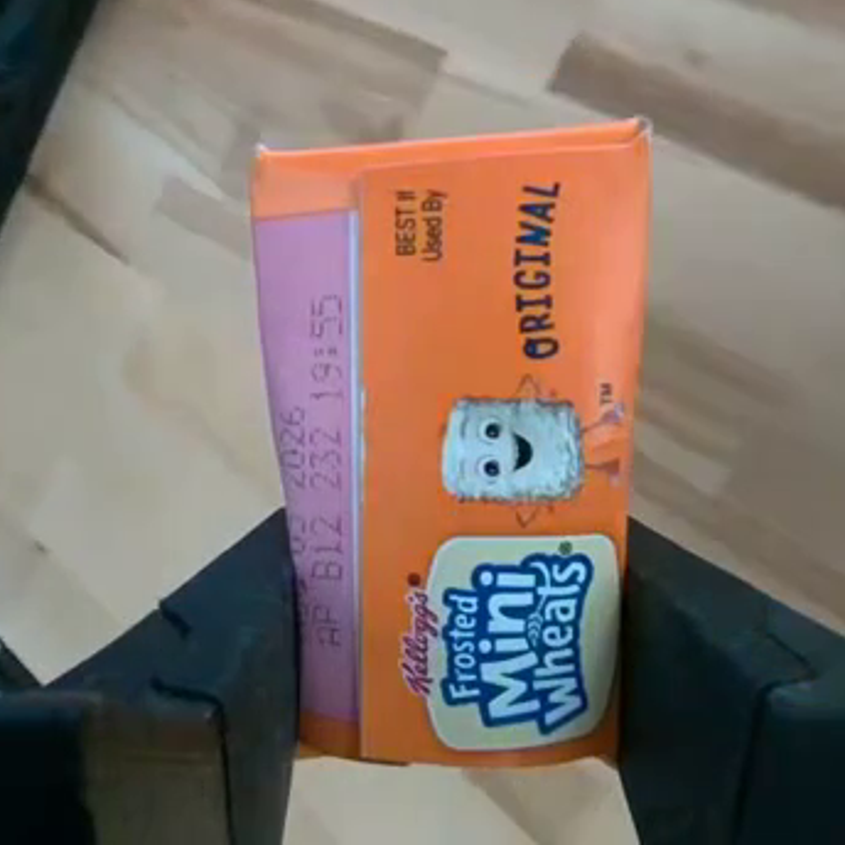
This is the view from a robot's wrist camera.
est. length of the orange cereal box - 6.6 centimetres
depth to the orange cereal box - 8.3 centimetres
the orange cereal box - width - 3.7 centimetres
